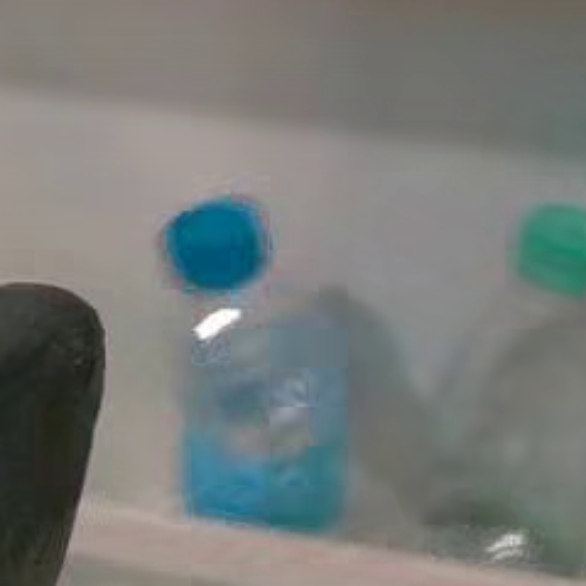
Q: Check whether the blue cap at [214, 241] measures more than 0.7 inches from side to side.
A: Yes
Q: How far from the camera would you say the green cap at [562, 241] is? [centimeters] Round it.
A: 28
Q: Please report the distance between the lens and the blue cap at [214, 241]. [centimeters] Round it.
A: 28
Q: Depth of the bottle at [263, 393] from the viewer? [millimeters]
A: 308
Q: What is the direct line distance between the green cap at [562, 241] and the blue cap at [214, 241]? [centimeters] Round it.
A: 10
